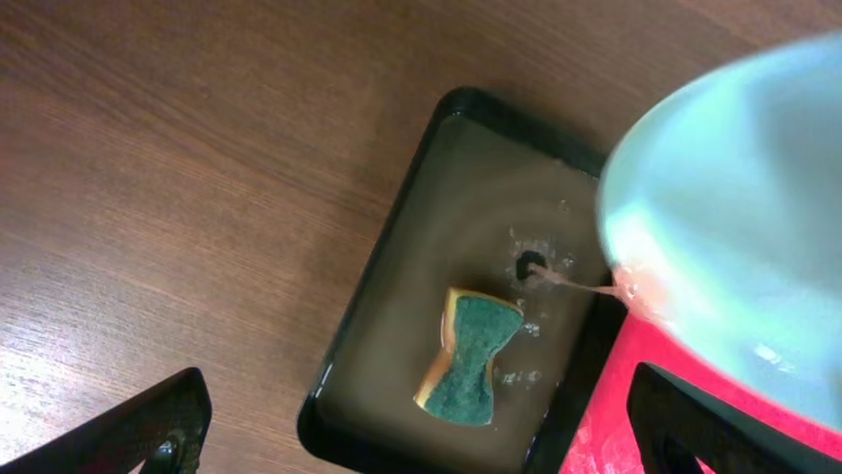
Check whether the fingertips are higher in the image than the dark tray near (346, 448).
yes

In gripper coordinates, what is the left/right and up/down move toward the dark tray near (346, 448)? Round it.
5 cm to the left / 20 cm down

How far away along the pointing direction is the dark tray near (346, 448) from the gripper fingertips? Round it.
14 cm

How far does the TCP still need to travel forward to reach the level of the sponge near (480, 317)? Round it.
18 cm

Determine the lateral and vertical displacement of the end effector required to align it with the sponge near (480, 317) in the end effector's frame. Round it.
4 cm to the right / 11 cm down

